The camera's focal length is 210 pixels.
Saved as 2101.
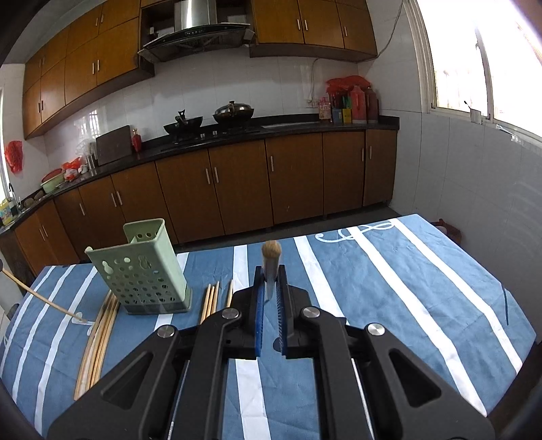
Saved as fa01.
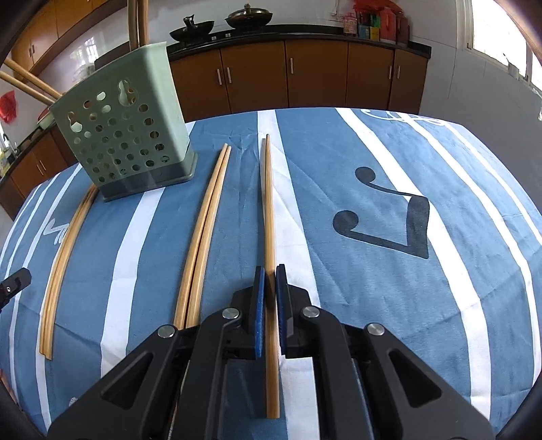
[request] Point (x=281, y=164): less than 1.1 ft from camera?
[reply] yes
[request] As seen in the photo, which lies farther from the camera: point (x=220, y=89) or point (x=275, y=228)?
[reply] point (x=220, y=89)
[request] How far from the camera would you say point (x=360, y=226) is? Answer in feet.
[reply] 0.5 ft
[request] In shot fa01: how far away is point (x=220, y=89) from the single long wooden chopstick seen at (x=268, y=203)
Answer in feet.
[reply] 4.1 ft
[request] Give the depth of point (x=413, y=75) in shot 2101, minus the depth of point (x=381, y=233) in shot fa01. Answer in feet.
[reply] 2.9 ft
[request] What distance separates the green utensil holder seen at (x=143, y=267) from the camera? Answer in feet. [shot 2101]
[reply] 0.8 ft
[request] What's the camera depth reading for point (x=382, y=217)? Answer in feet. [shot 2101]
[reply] 5.5 ft
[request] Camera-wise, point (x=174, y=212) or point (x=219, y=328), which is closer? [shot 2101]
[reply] point (x=219, y=328)
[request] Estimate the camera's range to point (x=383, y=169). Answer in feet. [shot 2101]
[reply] 5.2 ft
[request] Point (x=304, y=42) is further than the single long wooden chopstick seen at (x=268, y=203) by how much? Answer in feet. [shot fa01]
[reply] 2.4 ft
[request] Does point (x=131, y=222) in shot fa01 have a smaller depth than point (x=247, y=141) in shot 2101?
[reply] yes
